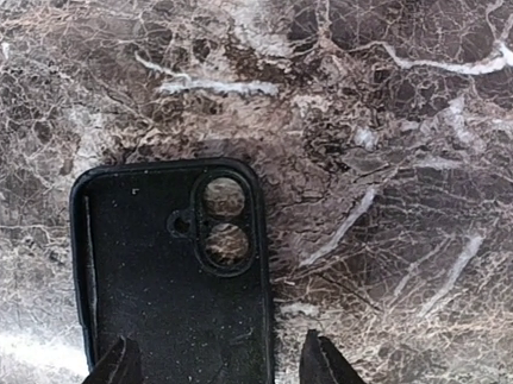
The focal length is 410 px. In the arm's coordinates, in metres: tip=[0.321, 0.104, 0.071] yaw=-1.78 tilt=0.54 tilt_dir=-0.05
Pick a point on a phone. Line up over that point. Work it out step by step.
Phone: pixel (173, 269)
Going straight down, the gripper lands at: (237, 297)
Error right in the picture: about -0.025 m
Error up in the picture: about 0.010 m
Picture right, in the arm's axes = (cos(yaw), sin(yaw)) = (cos(-1.78), sin(-1.78)) = (-0.208, -0.978)
Picture up, in the arm's axes = (-sin(yaw), cos(yaw)) = (0.978, -0.208)
Move = error right * picture right + error up * picture up = -0.025 * (-0.208, -0.978) + 0.010 * (0.978, -0.208) = (0.015, 0.022) m
New position = tip + move = (0.321, 0.104) + (0.015, 0.022) = (0.336, 0.126) m
Distance to move = sqrt(0.015^2 + 0.022^2) = 0.027 m
Lined up before moving (within 0.02 m)? 0.027 >= 0.02, so no
